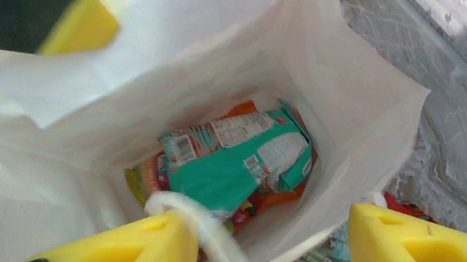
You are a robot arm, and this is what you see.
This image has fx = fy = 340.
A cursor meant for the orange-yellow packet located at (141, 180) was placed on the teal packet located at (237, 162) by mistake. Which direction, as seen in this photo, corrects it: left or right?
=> Left
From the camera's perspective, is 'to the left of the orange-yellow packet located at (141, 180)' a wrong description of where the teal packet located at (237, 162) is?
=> Yes
